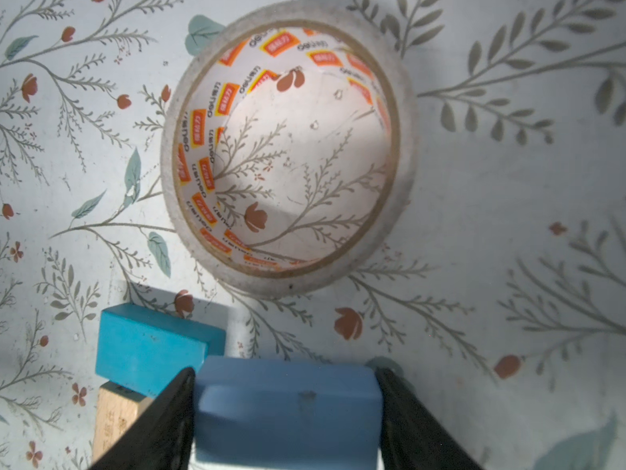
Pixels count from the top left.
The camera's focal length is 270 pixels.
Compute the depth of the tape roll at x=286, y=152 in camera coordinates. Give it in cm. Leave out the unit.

11.4

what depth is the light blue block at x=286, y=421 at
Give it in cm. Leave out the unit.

8.2

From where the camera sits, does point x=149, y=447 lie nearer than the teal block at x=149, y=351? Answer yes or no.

yes

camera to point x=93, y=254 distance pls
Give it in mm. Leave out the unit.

140

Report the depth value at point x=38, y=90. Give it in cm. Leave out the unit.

14.9

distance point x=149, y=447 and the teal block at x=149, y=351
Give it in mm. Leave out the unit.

62

